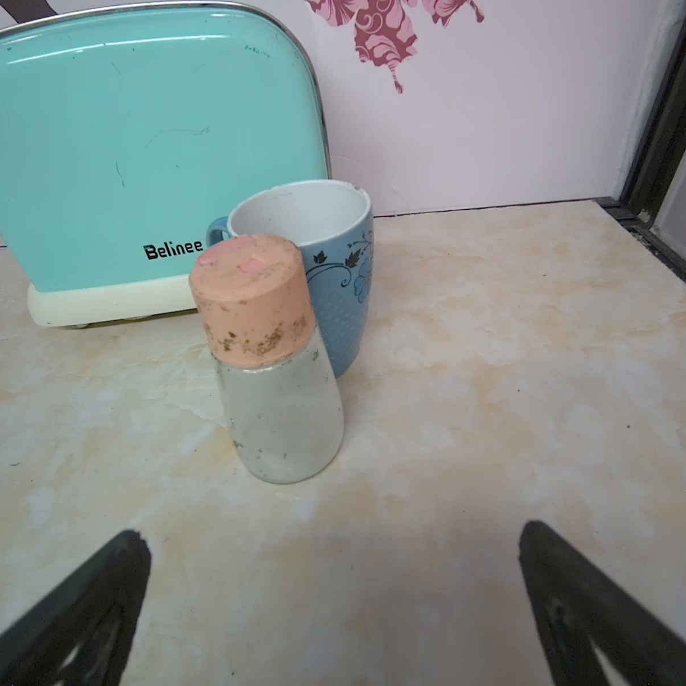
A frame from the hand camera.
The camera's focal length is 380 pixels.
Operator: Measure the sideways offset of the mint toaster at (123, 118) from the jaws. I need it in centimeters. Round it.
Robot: 14 centimeters left
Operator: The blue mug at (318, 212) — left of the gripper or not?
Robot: yes
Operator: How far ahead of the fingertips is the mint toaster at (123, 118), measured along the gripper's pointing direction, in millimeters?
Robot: approx. 216 millimeters
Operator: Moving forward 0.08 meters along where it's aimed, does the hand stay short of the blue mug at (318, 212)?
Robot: yes
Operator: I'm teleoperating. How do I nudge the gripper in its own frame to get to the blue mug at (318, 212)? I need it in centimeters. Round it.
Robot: 1 centimeter left, 4 centimeters up, 19 centimeters forward
